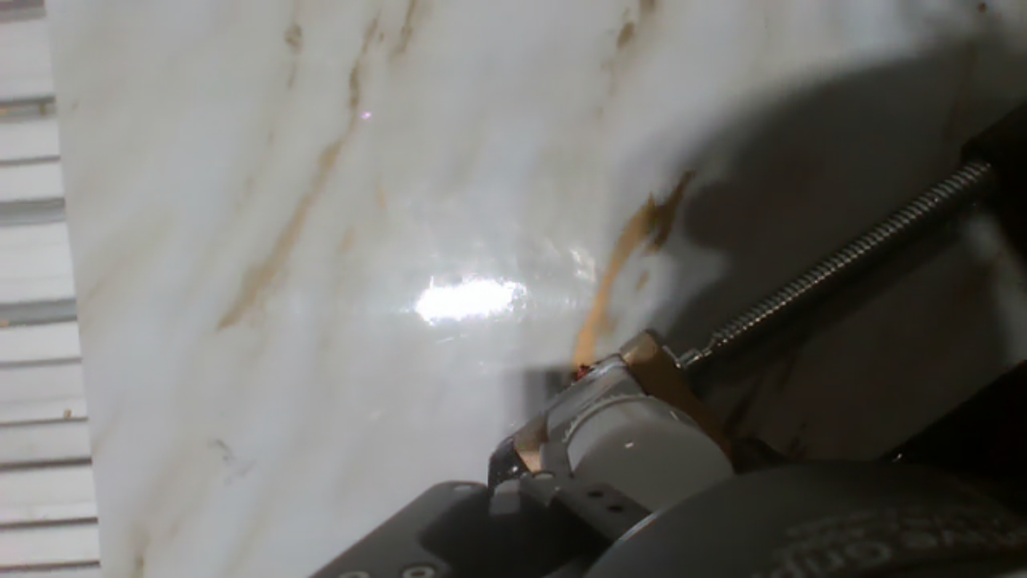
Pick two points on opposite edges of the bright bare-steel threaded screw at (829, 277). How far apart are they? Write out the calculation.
True span ≈ 14.4 cm
Opposite edges: (691, 370), (991, 169)
Span in the image = √((991 − 691)² + (370 − 169)²) = 361 px
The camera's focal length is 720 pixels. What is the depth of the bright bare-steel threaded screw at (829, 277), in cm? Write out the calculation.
Depth = focal length × true span / span in the image = 720 × 14.4 / 361 = 28.7 cm
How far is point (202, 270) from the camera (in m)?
0.316
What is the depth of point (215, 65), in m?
0.313
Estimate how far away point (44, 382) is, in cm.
32.1
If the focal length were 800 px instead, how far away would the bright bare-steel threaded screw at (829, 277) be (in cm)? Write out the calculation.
Depth = focal length × true span / span in the image = 800 × 14.4 / 361 = 31.9 cm
